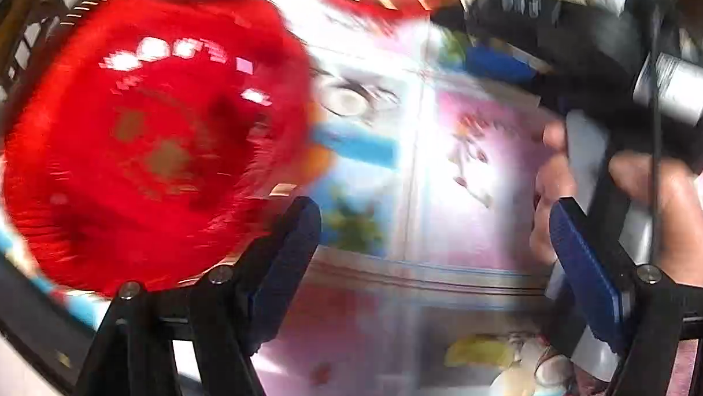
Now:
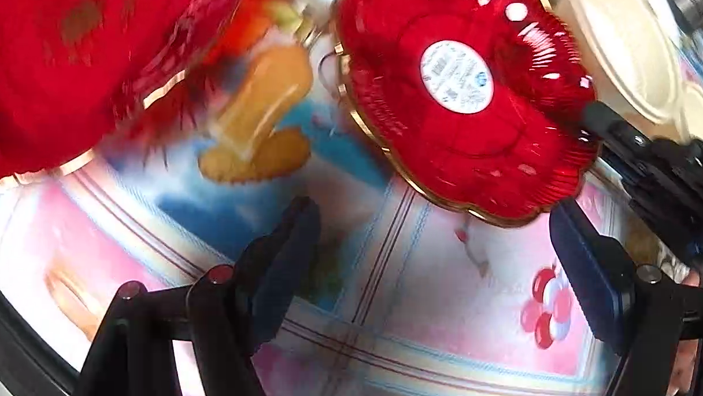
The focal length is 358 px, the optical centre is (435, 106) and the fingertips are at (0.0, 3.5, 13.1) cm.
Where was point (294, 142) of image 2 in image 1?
[317, 154]
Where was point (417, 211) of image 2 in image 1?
[421, 172]
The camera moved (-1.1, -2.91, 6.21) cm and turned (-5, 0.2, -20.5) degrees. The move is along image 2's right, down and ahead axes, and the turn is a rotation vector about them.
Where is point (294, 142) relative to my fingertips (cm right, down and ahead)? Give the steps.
Match in image 1: (317, 154)
Lens distortion: small
Without the rotation = (317, 154) rotated by (5, -0.2, 20.5) degrees = (312, 79)
Disparity in y = 79 - 142 = -63 px
Pixels from centre = 79 - 106 = -27 px
Depth = (focal length * move down - pixels from centre * move ahead) / disparity = (358 * (-2.91) - (-27) * 6.21) / (-63) = (-1041.78 - (-167.67)) / (-63) = -874.11 / (-63) = 13.9 cm
Right of the camera ≈ -5.8 cm
Down from the camera ≈ 1.5 cm
Offset = (right, down, depth) - fingertips = (-5.8, 1.5, 13.9) - (0.0, 3.5, 13.1) = (-5.8, -2.0, 0.8) cm
Between the fingers? no
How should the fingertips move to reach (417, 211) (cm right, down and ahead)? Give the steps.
Match in image 1: (421, 172)
Lens distortion: small
Without the rotation = (421, 172) rotated by (5, -0.2, 20.5) degrees = (403, 132)
Disparity in y = 132 - 211 = -79 px
Pixels from centre = 132 - 106 = 26 px
Depth = (focal length * move down - pixels from centre * move ahead) / disparity = (358 * (-2.91) - 26 * 6.21) / (-79) = (-1041.78 - 161.46) / (-79) = -1203.24 / (-79) = 15.2 cm
Right of the camera = (x - centre x) * depth / focal length = (417 - 435) * 15.2 / 358 = -0.8 cm
Down from the camera = (y - centre y) * depth / focal length = (211 - 106) * 15.2 / 358 = 4.5 cm
Offset = (right, down, depth) - fingertips = (-0.8, 4.5, 15.2) - (0.0, 3.5, 13.1) = (-0.8, 1.0, 2.1) cm
Between the fingers? no
